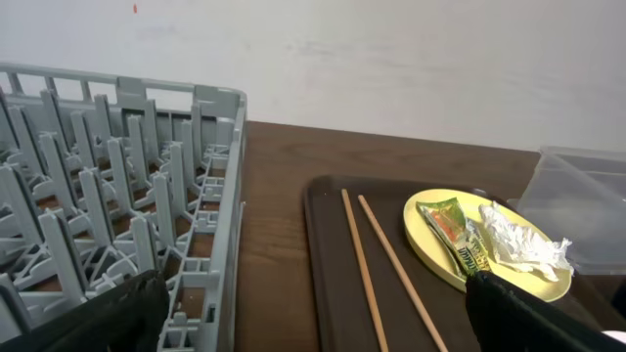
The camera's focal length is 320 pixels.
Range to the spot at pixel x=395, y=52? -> 22 inches
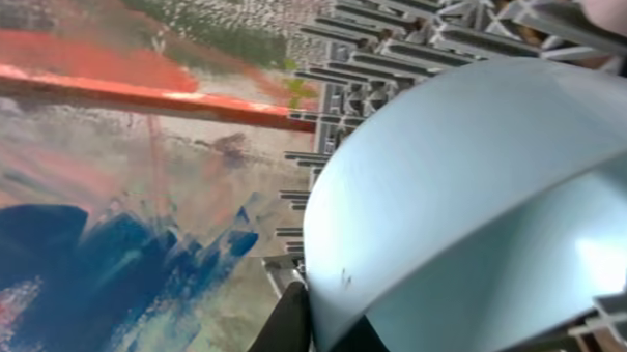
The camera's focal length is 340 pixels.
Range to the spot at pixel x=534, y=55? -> 8 inches
